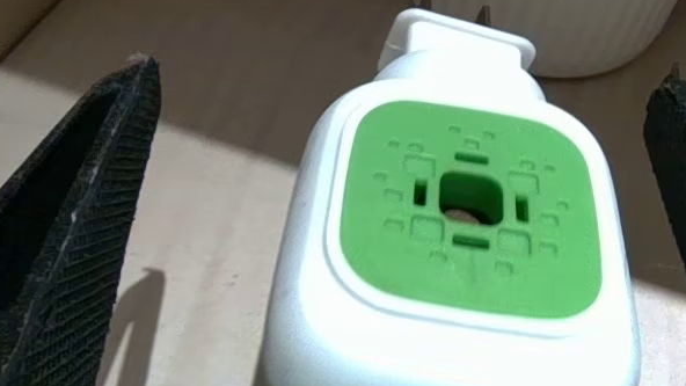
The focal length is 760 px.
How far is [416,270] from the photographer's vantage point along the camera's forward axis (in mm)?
97

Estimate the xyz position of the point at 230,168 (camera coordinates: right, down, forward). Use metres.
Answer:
(-0.032, -0.007, 0.213)

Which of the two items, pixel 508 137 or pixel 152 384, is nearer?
pixel 508 137

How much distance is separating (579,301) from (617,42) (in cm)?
16.6

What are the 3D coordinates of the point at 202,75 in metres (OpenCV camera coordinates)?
(-0.044, -0.037, 0.233)

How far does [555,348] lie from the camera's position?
93 mm

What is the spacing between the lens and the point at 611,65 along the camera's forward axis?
246mm

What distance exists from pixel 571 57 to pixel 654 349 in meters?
0.097

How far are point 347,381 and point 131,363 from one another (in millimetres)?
103

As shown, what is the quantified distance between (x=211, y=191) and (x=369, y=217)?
0.115 meters

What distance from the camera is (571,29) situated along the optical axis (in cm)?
23.5

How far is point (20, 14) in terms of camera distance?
0.237m

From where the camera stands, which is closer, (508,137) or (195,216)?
(508,137)

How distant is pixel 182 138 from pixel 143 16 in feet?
0.176

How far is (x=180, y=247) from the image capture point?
0.651 feet

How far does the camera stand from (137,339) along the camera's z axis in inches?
7.24

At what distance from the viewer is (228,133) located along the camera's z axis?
0.220 meters

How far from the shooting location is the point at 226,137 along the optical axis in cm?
22.0

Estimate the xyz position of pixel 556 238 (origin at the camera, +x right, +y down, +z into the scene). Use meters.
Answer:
(0.029, 0.006, 0.102)

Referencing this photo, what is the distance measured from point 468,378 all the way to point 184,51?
0.571 feet
